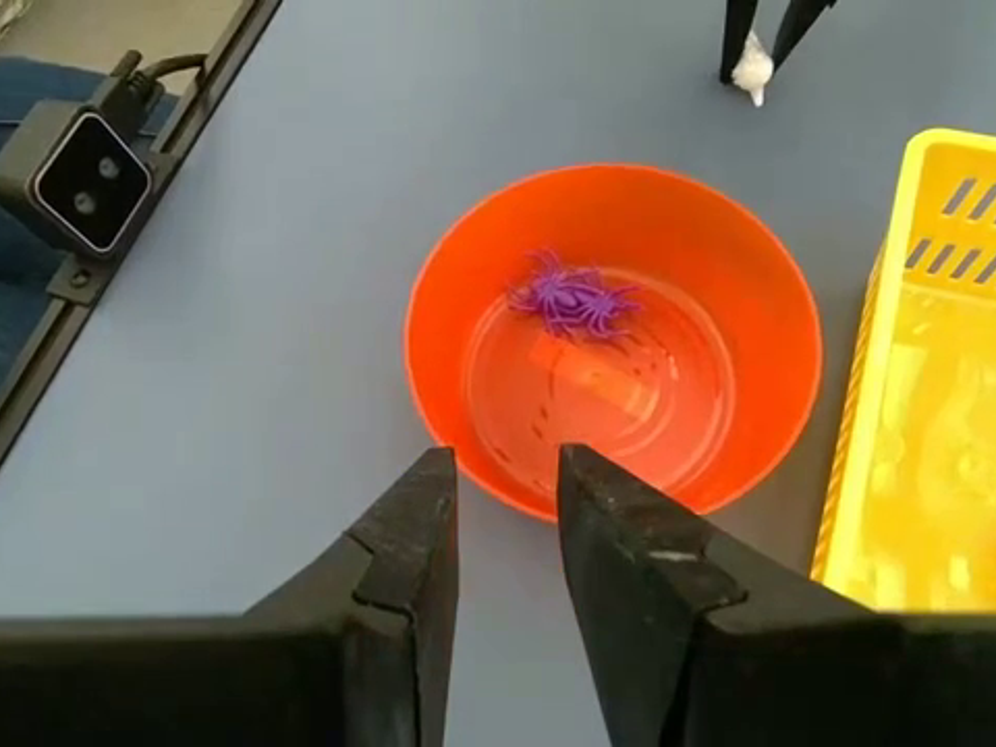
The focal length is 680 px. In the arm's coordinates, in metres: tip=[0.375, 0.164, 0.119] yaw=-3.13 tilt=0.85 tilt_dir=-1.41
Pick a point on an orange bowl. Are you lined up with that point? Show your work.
Orange bowl: pixel (683, 395)
Where the gripper would land if it went straight down: (531, 601)
Error right in the picture ≈ 0.055 m
Error up in the picture ≈ 0.064 m
Picture right, in the arm's axes = (cos(yaw), sin(yaw)) = (cos(-3.13), sin(-3.13)) = (-1.000, -0.012)
Picture up, in the arm's axes = (-sin(yaw), cos(yaw)) = (0.012, -1.000)
Move = error right × picture right + error up × picture up = 0.055 × (-1.000, -0.012) + 0.064 × (0.012, -1.000) = (-0.054, -0.065) m
New position = tip + move = (0.375, 0.164) + (-0.054, -0.065) = (0.321, 0.099) m
Distance to move = √((-0.054)² + (-0.065)²) = 0.085 m
Lined up (within 0.02 m)? 0.085 ≥ 0.02, so no
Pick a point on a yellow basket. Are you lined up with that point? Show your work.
Yellow basket: pixel (970, 459)
Where the gripper would land if it went straight down: (531, 601)
Error right in the picture ≈ 0.135 m
Error up in the picture ≈ 0.036 m
Picture right, in the arm's axes = (cos(yaw), sin(yaw)) = (cos(-3.13), sin(-3.13)) = (-1.000, -0.012)
Picture up, in the arm's axes = (-sin(yaw), cos(yaw)) = (0.012, -1.000)
Move = error right × picture right + error up × picture up = 0.135 × (-1.000, -0.012) + 0.036 × (0.012, -1.000) = (-0.135, -0.038) m
New position = tip + move = (0.375, 0.164) + (-0.135, -0.038) = (0.240, 0.126) m
Distance to move = √((-0.135)² + (-0.038)²) = 0.140 m
Lined up (within 0.02 m)? 0.140 ≥ 0.02, so no
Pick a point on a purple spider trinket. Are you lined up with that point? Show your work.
Purple spider trinket: pixel (563, 293)
Where the gripper would land if it went straight down: (531, 601)
Error right in the picture ≈ 0.018 m
Error up in the picture ≈ 0.103 m
Picture right, in the arm's axes = (cos(yaw), sin(yaw)) = (cos(-3.13), sin(-3.13)) = (-1.000, -0.012)
Picture up, in the arm's axes = (-sin(yaw), cos(yaw)) = (0.012, -1.000)
Move = error right × picture right + error up × picture up = 0.018 × (-1.000, -0.012) + 0.103 × (0.012, -1.000) = (-0.017, -0.103) m
New position = tip + move = (0.375, 0.164) + (-0.017, -0.103) = (0.358, 0.061) m
Distance to move = √((-0.017)² + (-0.103)²) = 0.104 m
Lined up (within 0.02 m)? 0.104 ≥ 0.02, so no
